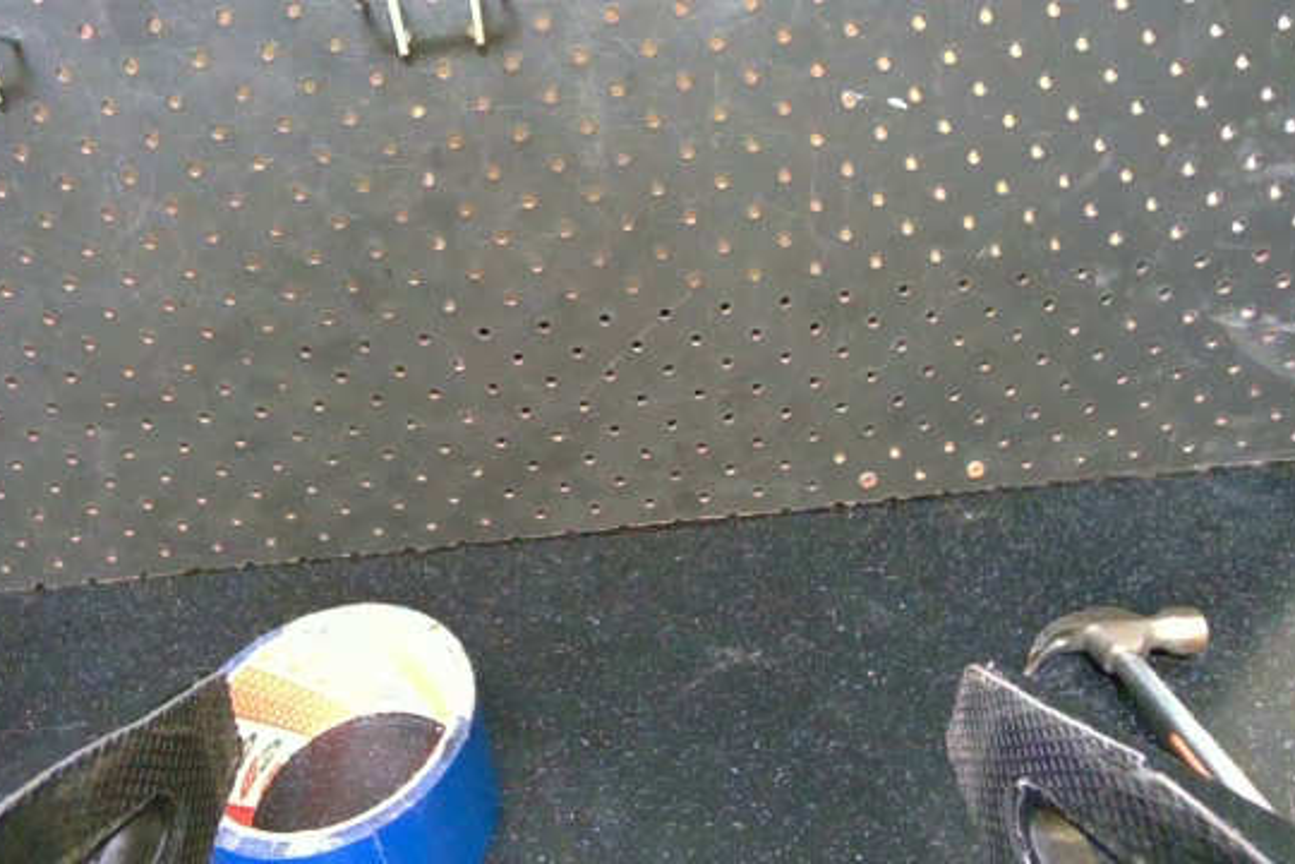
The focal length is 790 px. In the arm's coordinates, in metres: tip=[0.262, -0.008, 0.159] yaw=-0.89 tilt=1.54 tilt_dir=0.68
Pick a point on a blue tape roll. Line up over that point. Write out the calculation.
Blue tape roll: pixel (432, 829)
Where the gripper would land: below the picture
Gap right in the picture: about -0.057 m
Gap up in the picture: about 0.062 m
Picture right, in the arm's axes = (cos(yaw), sin(yaw)) = (cos(-0.89), sin(-0.89)) = (0.629, -0.777)
Picture up, in the arm's axes = (-sin(yaw), cos(yaw)) = (0.777, 0.629)
Move = gap right * picture right + gap up * picture up = -0.057 * (0.629, -0.777) + 0.062 * (0.777, 0.629) = (0.012, 0.083) m
New position = tip + move = (0.262, -0.008) + (0.012, 0.083) = (0.274, 0.075) m
Distance to move = sqrt(0.012^2 + 0.083^2) = 0.084 m
Lined up before moving (within 0.02 m)? 0.084 >= 0.02, so no
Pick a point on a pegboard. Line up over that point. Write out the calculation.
Pegboard: pixel (298, 296)
Where the gripper would land: below the picture
Gap right in the picture: about -0.131 m
Gap up in the picture: about 0.239 m
Picture right, in the arm's axes = (cos(yaw), sin(yaw)) = (cos(-0.89), sin(-0.89)) = (0.629, -0.777)
Picture up, in the arm's axes = (-sin(yaw), cos(yaw)) = (0.777, 0.629)
Move = gap right * picture right + gap up * picture up = -0.131 * (0.629, -0.777) + 0.239 * (0.777, 0.629) = (0.103, 0.252) m
New position = tip + move = (0.262, -0.008) + (0.103, 0.252) = (0.365, 0.244) m
Distance to move = sqrt(0.103^2 + 0.252^2) = 0.272 m
Lined up before moving (within 0.02 m)? 0.272 >= 0.02, so no
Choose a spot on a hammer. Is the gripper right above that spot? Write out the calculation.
Hammer: pixel (1113, 634)
Where the gripper would land: below the picture
Gap right in the picture: about 0.168 m
Gap up in the picture: about 0.136 m
Picture right, in the arm's axes = (cos(yaw), sin(yaw)) = (cos(-0.89), sin(-0.89)) = (0.629, -0.777)
Picture up, in the arm's axes = (-sin(yaw), cos(yaw)) = (0.777, 0.629)
Move = gap right * picture right + gap up * picture up = 0.168 * (0.629, -0.777) + 0.136 * (0.777, 0.629) = (0.211, -0.045) m
New position = tip + move = (0.262, -0.008) + (0.211, -0.045) = (0.473, -0.053) m
Distance to move = sqrt(0.211^2 + (-0.045)^2) = 0.216 m
Lined up (within 0.02 m)? 0.216 >= 0.02, so no
